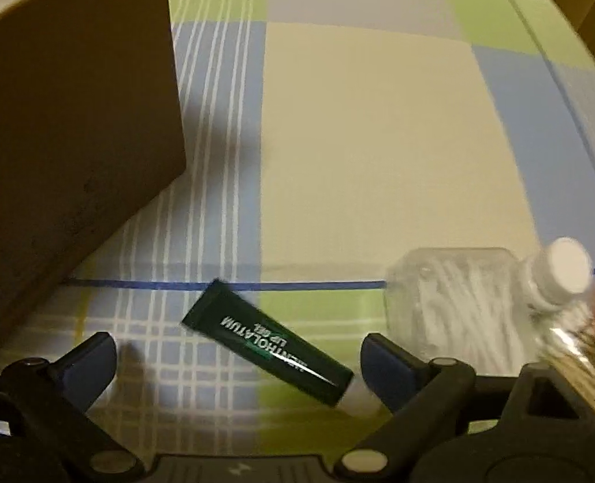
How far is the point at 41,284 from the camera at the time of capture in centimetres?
15.1

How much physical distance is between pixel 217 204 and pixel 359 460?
14.4cm

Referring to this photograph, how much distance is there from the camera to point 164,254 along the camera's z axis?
0.176m

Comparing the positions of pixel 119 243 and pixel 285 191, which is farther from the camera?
pixel 285 191

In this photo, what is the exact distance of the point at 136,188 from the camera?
16.9cm

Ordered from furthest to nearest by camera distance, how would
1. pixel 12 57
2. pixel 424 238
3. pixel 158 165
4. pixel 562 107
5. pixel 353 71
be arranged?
pixel 562 107
pixel 353 71
pixel 424 238
pixel 158 165
pixel 12 57

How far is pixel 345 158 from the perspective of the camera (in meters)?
0.209

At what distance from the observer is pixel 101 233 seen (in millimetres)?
168

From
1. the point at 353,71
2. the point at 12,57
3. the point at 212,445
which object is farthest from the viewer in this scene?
the point at 353,71

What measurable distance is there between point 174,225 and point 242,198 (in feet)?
0.109

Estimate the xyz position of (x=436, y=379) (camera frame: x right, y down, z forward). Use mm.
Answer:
(33, 32, 93)

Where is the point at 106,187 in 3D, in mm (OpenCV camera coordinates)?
(-72, -21, 151)

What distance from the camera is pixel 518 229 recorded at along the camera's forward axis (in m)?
0.207

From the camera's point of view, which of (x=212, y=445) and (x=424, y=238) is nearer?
(x=212, y=445)

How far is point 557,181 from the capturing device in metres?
0.226

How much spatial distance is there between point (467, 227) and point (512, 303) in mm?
53

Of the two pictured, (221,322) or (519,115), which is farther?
(519,115)

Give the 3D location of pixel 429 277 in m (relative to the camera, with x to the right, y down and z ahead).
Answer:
(0.051, 0.014, 0.159)

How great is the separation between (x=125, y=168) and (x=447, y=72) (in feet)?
0.676

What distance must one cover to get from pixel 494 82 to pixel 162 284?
9.52 inches

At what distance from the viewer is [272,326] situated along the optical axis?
6.50 inches

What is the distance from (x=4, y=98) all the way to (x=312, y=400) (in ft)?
0.477

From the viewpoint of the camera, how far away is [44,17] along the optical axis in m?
0.081
